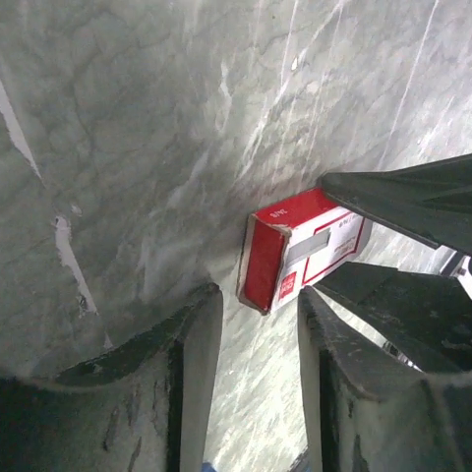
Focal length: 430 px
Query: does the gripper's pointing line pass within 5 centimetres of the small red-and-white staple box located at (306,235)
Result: Yes
